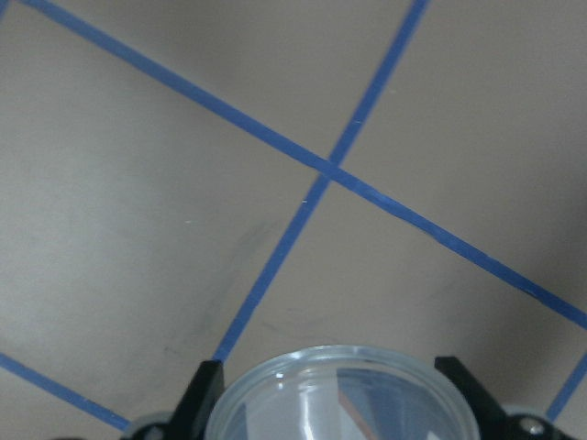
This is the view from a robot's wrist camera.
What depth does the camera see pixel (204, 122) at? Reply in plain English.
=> Depth: 29.0 cm.
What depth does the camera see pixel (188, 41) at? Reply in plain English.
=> Depth: 28.4 cm.
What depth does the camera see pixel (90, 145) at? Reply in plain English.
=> Depth: 29.0 cm.
